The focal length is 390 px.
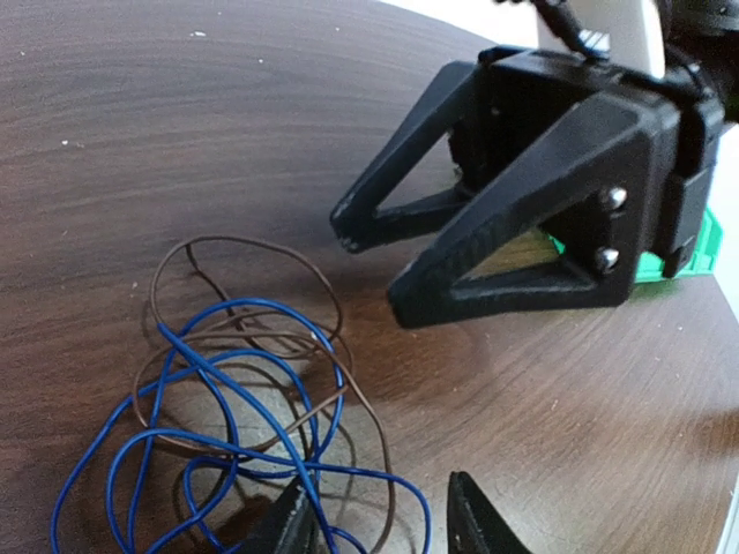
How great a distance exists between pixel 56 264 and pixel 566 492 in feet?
0.80

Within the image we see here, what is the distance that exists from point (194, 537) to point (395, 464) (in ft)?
0.25

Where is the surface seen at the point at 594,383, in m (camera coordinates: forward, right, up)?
(0.209, 0.132, -0.058)

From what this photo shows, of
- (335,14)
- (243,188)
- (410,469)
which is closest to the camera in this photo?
(410,469)

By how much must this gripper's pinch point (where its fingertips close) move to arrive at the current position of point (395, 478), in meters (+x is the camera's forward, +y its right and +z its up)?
(0.031, 0.005, -0.013)

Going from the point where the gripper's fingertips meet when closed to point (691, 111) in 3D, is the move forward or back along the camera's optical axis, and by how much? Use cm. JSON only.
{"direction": "back", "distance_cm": 2.0}

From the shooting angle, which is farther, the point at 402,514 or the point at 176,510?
the point at 402,514

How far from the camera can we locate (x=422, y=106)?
126mm

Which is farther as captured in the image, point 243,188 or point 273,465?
point 243,188

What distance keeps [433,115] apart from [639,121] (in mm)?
69

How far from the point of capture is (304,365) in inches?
5.48

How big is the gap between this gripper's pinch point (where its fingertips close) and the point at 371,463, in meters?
0.04

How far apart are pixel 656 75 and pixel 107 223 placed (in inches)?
7.90

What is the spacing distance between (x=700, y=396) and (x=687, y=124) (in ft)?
1.12

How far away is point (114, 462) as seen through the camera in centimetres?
9.0

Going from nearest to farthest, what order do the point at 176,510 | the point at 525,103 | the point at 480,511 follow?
1. the point at 480,511
2. the point at 176,510
3. the point at 525,103

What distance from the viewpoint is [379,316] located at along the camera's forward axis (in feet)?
0.54

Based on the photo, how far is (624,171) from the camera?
0.08m

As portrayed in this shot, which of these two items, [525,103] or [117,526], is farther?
[525,103]

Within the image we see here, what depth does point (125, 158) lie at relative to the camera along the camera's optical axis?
14.6cm

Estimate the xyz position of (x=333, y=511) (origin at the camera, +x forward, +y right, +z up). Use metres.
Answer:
(0.116, -0.016, -0.075)

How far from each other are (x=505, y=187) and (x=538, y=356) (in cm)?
13.9

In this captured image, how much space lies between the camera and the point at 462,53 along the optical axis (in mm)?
420

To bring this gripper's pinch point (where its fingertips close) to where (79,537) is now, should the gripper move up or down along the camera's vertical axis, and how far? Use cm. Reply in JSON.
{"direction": "down", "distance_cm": 2.1}

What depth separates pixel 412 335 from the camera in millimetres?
168

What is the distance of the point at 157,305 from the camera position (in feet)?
0.41

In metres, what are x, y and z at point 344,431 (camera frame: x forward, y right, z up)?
(0.133, -0.012, -0.051)
